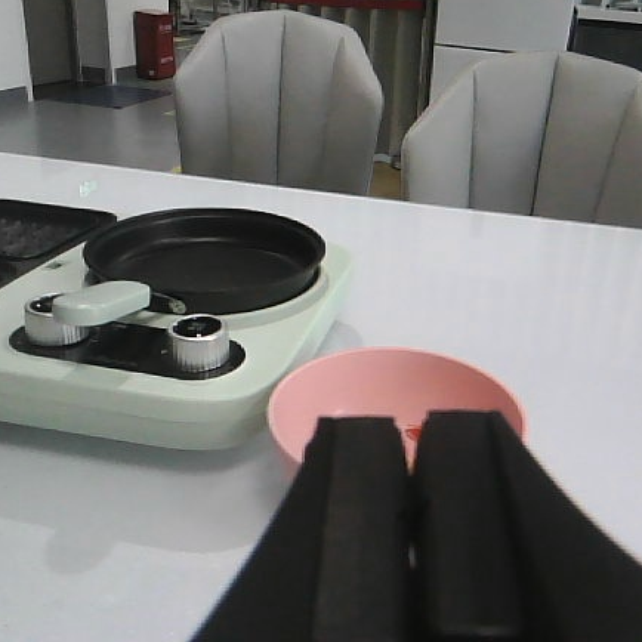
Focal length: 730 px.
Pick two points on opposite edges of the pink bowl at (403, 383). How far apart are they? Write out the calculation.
Actual size ≈ 13.0 cm
Edges: (267, 411), (516, 398)
Apparent size = √((516 - 267)² + (411 - 398)²) = 249 px
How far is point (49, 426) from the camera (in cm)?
39.4
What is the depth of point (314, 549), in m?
0.081
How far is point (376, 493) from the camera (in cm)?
9.3
